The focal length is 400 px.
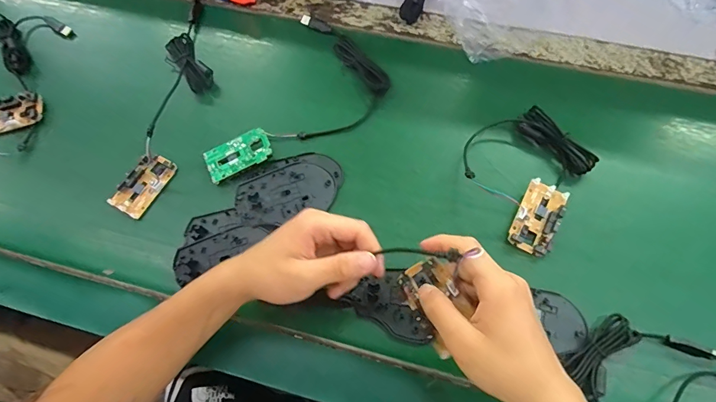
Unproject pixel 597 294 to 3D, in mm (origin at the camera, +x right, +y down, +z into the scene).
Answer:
(250, 99, 416)

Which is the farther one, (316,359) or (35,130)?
(35,130)

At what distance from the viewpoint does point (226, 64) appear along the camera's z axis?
55.7 cm

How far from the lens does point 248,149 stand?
0.487 meters

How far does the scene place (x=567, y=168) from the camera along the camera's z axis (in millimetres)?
470

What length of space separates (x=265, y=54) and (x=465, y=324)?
17.62 inches

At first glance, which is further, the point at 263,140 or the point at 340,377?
the point at 263,140

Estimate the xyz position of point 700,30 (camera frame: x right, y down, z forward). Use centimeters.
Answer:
(45.6, -22.5, 54.9)

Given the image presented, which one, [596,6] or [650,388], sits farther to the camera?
[596,6]

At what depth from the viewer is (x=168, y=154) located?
1.673ft

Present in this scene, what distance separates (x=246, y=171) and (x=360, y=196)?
140 millimetres

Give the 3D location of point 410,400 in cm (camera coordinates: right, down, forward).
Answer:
(5.0, 19.4, 37.8)

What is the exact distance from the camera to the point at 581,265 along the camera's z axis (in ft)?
1.399

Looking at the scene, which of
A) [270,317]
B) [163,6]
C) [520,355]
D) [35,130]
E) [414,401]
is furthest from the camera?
[163,6]

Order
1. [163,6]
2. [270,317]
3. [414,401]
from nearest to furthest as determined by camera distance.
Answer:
[414,401], [270,317], [163,6]

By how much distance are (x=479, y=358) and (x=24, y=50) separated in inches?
28.08

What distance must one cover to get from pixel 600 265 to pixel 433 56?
320 millimetres

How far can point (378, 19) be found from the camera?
0.576 meters

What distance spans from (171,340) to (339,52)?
1.327 ft

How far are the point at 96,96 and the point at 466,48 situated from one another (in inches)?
20.21

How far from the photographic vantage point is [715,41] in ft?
1.778

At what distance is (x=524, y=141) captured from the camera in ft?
1.609

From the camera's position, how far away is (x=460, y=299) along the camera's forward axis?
335 mm
